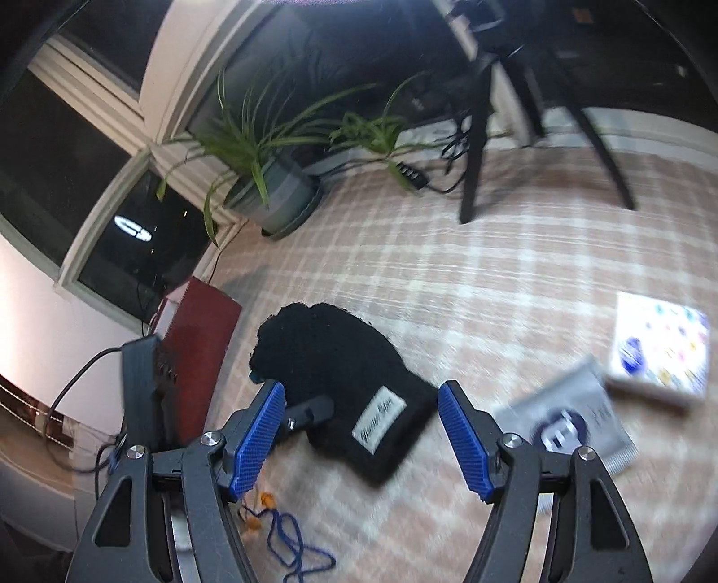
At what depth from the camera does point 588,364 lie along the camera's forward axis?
126mm

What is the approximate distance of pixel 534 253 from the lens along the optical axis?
185mm

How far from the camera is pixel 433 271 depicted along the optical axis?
0.24 meters

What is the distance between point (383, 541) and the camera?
146 mm

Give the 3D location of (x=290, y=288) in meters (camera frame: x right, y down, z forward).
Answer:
(-0.093, -0.031, 0.361)

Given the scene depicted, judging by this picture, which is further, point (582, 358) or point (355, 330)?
point (355, 330)

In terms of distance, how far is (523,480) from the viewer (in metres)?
0.05

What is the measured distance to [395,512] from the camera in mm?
155

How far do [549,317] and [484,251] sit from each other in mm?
82

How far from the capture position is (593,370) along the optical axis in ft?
0.39

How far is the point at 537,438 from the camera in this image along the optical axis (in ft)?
0.42

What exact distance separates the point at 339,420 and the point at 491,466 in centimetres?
13.3

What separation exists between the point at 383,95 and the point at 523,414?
36.1 centimetres

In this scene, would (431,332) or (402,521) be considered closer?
(402,521)

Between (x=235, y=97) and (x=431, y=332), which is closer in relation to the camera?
(x=431, y=332)

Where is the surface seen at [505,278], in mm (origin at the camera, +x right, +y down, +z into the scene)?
(112, -26, 193)

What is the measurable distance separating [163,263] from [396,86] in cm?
68.7

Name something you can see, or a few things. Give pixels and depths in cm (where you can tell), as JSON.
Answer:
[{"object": "glove", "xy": [341, 372], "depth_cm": 19.7}, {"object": "red box", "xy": [196, 340], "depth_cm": 35.3}, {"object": "potted plant", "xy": [272, 188]}]
